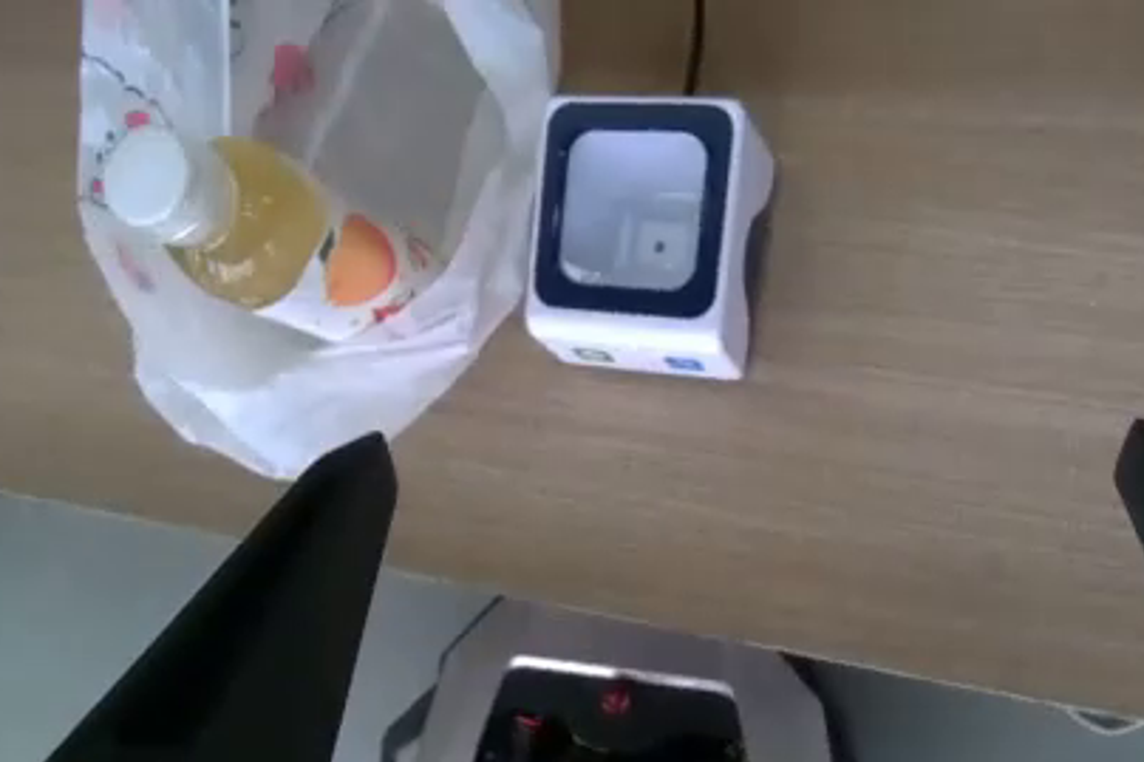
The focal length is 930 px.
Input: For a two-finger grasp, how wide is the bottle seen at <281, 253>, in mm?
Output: 61 millimeters
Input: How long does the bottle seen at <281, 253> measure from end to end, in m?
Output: 0.123 meters
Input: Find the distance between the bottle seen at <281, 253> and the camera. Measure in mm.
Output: 368 millimeters
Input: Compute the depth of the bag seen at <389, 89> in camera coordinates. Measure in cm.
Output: 49.1 centimeters
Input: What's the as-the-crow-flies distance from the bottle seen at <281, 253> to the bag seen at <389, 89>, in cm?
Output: 17.2 centimeters
